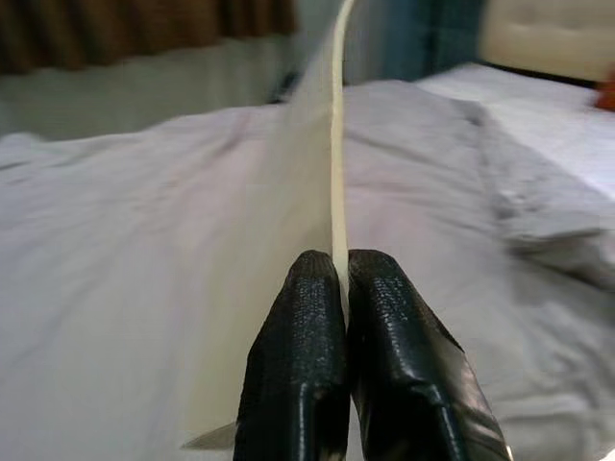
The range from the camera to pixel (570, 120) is 103cm.
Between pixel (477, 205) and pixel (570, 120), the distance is 58cm.
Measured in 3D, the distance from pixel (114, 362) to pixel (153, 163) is 55cm.
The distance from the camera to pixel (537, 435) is 43cm.
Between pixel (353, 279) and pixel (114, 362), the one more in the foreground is pixel (353, 279).
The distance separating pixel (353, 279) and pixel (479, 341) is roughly 46cm.
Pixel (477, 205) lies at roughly 69cm from the camera.
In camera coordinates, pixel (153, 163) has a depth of 89cm.
